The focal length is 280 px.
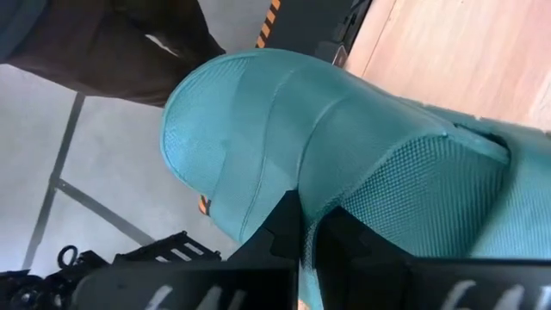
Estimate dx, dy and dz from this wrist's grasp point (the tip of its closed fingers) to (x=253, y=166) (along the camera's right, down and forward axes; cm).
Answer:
(-2.3, -1.4, 1.5)

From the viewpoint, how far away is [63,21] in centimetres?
57.7

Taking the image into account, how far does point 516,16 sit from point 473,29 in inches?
0.96

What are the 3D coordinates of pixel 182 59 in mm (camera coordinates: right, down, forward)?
(-328, -317, 921)

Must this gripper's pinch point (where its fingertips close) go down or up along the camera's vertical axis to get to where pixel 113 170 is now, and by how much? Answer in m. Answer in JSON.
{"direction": "down", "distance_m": 0.053}

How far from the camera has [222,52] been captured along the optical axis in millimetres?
1130

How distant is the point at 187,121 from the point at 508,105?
0.202 metres

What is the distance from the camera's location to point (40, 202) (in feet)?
5.140

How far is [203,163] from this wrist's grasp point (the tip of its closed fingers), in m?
0.061

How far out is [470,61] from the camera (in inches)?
7.46

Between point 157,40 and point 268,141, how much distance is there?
0.953 metres

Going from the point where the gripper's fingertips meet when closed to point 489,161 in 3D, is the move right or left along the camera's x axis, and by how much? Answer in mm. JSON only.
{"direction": "right", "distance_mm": 61}

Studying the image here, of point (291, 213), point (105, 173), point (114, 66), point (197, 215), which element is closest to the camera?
point (291, 213)

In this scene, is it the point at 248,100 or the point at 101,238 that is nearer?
the point at 248,100

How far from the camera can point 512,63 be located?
0.601 ft

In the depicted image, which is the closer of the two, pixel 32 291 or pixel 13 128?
pixel 32 291

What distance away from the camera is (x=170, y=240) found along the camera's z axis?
55.9cm

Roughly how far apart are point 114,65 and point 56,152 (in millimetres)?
1200

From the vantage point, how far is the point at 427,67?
19.7cm

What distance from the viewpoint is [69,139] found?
1513 millimetres

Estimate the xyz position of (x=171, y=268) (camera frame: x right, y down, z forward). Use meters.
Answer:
(-0.014, 0.014, 0.035)

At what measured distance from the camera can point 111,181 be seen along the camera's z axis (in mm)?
1427

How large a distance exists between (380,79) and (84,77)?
2.385ft

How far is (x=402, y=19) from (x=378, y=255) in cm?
19.7

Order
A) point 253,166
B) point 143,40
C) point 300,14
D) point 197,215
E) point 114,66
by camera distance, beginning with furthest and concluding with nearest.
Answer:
1. point 197,215
2. point 300,14
3. point 143,40
4. point 114,66
5. point 253,166

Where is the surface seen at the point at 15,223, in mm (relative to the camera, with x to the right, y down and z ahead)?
(-1548, 392, 1617)

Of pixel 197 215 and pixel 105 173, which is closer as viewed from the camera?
pixel 197 215
